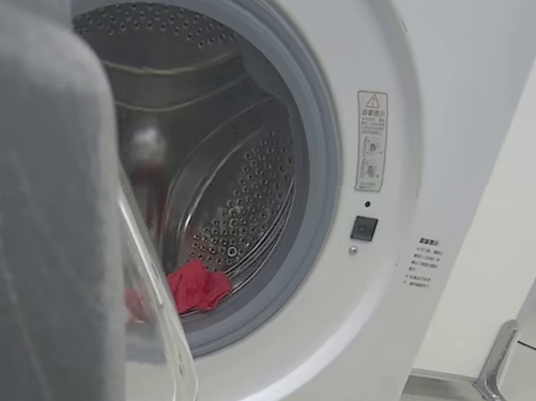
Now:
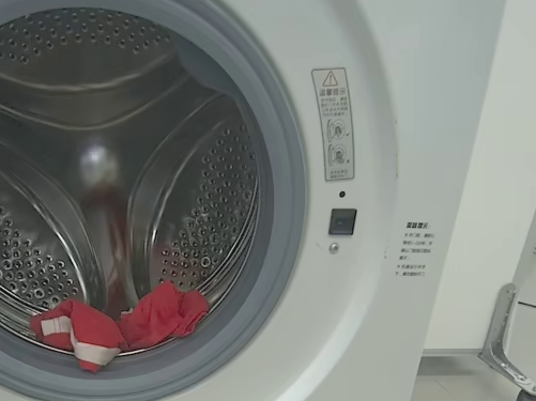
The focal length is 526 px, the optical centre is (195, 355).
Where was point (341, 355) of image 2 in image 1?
[343, 348]
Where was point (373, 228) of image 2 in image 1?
[390, 238]
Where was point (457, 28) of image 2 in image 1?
[491, 74]
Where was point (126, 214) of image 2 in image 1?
[166, 195]
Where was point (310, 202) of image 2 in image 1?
[338, 207]
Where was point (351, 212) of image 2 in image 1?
[373, 221]
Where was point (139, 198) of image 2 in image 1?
[180, 183]
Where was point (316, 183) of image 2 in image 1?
[346, 190]
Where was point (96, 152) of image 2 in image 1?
[149, 132]
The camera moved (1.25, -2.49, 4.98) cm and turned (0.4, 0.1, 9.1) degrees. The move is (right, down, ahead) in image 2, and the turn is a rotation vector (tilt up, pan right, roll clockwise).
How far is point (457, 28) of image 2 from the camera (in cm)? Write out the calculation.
Same point in image 1: (491, 74)
Lens distortion: too large to triangulate
Estimated depth ≈ 34.7 cm
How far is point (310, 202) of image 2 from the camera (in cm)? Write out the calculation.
Same point in image 1: (338, 207)
Lens distortion: small
Without the rotation = (338, 207) rotated by (-0.4, -0.1, -9.1) degrees = (312, 190)
Shift in y = 190 - 202 = -12 px
Pixels from centre = 190 - 355 = -165 px
Depth = (focal length · move down - pixels from centre · move ahead) / shift = (526 · (-2.49) - (-165) · 4.98) / (-12) = (-1309.74 - (-821.7)) / (-12) = -488.04 / (-12) = 40.7 cm
